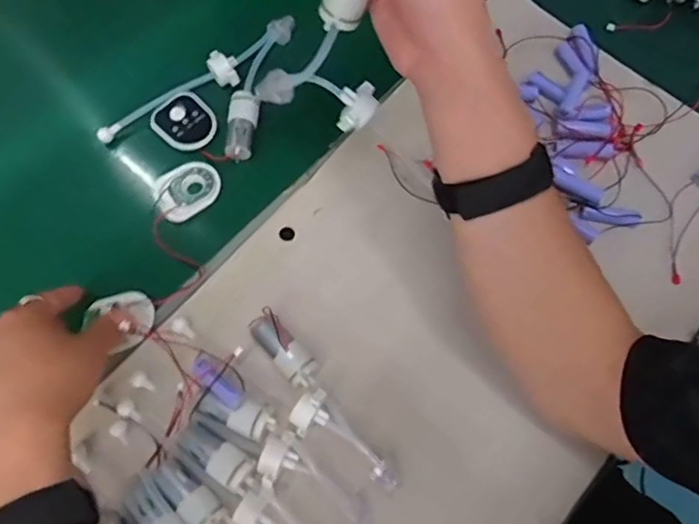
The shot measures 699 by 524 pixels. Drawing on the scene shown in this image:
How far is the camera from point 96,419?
443mm

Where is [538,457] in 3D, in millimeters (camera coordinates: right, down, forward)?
(141, 146, 423)

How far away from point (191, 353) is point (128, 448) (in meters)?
0.081

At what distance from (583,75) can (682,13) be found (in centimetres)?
13.1

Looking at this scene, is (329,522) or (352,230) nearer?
(329,522)

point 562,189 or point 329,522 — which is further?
point 562,189

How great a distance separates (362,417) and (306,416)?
0.046 meters

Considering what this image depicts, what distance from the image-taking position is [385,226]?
1.642ft

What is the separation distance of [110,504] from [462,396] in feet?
0.884

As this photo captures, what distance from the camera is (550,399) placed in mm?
405

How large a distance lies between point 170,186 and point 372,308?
21.9 centimetres

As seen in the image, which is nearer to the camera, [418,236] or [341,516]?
[341,516]

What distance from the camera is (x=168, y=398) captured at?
17.70 inches

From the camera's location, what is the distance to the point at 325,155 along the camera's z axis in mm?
523

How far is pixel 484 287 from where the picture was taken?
0.403m

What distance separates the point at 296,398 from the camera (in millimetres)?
440

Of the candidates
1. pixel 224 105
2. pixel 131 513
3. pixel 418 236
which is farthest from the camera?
pixel 224 105

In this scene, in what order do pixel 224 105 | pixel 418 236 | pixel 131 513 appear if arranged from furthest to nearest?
pixel 224 105, pixel 418 236, pixel 131 513

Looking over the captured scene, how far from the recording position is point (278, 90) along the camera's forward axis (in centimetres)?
43.9

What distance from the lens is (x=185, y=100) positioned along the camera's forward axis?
554 millimetres

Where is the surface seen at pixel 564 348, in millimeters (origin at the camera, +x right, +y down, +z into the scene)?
(150, 60, 393)

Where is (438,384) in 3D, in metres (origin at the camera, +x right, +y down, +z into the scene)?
(0.070, 0.096, 0.446)

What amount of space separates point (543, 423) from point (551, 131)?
263 mm
